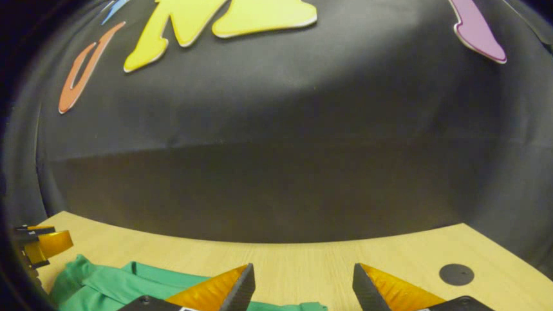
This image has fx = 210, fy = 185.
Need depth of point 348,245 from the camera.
Estimated at 27.4 centimeters.
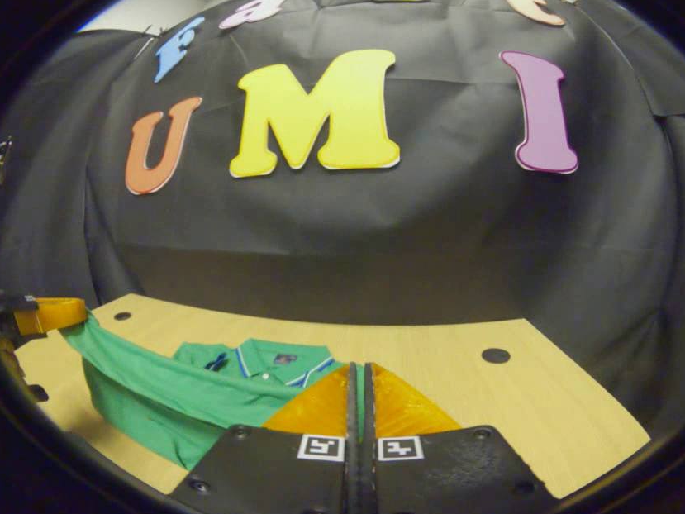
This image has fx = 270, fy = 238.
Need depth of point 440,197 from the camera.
Estimated at 42.9 centimeters.
